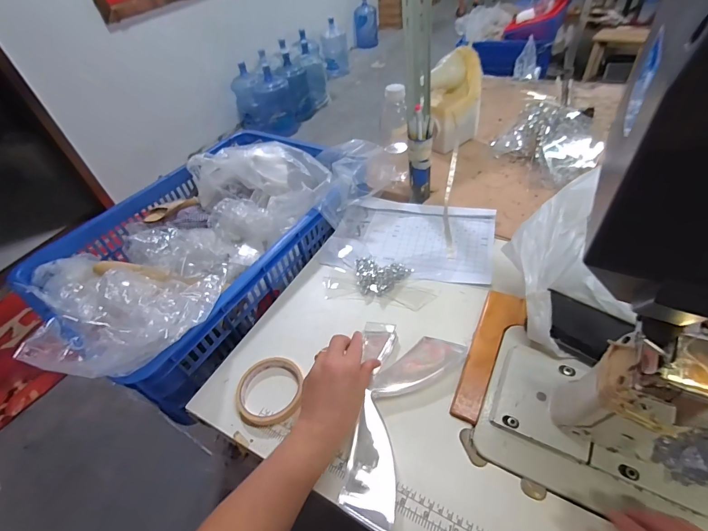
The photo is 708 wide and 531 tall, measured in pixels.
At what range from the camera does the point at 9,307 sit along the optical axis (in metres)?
1.678

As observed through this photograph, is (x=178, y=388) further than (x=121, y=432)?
No

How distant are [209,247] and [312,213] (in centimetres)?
19.2

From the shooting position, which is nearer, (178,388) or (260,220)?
(178,388)

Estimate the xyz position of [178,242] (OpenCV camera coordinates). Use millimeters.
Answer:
(-296, -38, 603)

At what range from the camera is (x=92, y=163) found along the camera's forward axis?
1996mm

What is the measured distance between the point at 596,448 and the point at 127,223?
87.5cm

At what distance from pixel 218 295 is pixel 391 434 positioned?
0.312m

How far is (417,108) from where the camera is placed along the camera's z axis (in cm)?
59.6

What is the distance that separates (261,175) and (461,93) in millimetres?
503

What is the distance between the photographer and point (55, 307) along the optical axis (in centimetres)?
57.0

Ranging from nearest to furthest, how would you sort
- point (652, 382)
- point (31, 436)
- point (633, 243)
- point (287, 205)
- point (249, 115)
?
point (633, 243) → point (652, 382) → point (287, 205) → point (31, 436) → point (249, 115)

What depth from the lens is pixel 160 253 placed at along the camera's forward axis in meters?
0.582

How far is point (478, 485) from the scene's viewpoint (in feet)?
1.255

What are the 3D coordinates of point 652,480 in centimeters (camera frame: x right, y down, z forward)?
(29.8, 21.4, 35.7)

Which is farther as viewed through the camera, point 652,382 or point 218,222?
point 218,222

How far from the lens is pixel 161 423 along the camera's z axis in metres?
1.299

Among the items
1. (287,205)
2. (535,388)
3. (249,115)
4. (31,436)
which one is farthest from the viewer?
(249,115)

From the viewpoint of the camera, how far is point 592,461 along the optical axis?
37.4 cm

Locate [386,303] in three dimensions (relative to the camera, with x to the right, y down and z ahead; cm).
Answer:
(5.2, 6.0, 57.1)

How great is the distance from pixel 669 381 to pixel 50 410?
69.28 inches

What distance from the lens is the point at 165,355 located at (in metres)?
0.484

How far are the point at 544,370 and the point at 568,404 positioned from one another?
0.046 m
